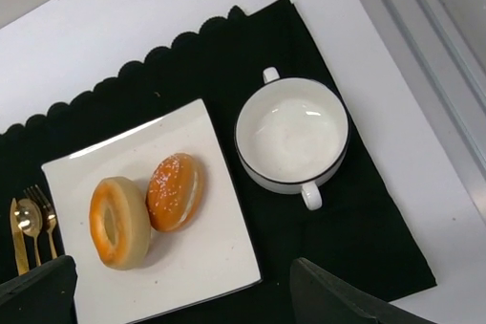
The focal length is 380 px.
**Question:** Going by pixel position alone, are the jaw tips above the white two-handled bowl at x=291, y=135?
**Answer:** No.

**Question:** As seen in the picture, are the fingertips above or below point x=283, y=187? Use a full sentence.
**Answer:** In the picture, the fingertips are below point x=283, y=187.

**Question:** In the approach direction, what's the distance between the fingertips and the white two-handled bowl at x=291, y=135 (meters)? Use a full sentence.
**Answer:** The remaining forward travel before the fingers are even with the white two-handled bowl at x=291, y=135 is 0.240 meters.

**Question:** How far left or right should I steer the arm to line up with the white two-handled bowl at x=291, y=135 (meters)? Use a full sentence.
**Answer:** Compared with the fingertips, the white two-handled bowl at x=291, y=135 sits off to the side by 0.105 meters to the right.

